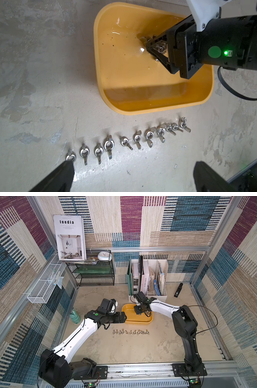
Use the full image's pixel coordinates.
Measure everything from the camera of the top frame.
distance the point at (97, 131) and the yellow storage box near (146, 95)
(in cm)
12.1 centimeters

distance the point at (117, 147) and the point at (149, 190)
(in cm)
11.9 centimeters

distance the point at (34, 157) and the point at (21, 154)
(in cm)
1.8 centimeters

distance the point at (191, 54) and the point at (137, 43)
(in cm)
13.7 centimeters

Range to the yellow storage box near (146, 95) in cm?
27.5 centimeters

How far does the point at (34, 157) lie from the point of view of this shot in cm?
20.6 centimeters

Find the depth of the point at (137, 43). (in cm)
27.3 centimeters

